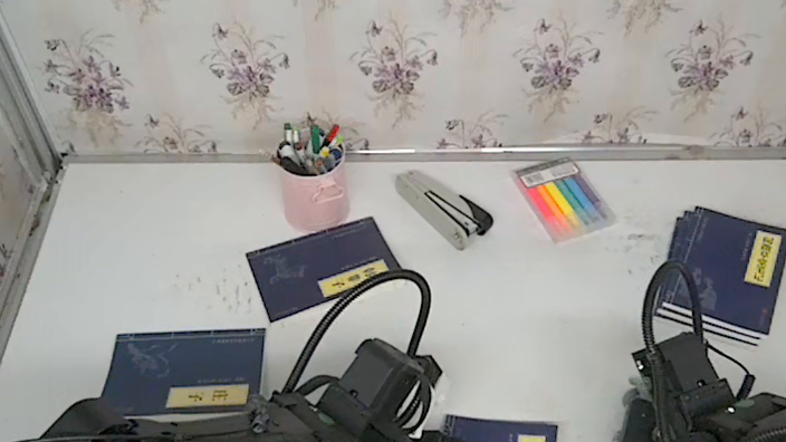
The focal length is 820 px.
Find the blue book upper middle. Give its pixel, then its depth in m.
(738, 261), 1.082 m
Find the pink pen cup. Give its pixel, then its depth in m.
(315, 205), 1.081 m
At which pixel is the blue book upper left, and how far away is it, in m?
(298, 275), 1.086 m
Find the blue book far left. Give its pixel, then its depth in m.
(160, 374), 0.984 m
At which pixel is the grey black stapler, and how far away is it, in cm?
(457, 226), 112.0 cm
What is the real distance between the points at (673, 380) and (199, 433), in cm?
42.6
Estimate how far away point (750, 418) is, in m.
0.661
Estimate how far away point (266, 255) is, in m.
1.110
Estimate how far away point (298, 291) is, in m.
1.074
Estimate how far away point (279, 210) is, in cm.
116.6
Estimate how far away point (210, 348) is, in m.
1.015
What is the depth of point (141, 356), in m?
1.003
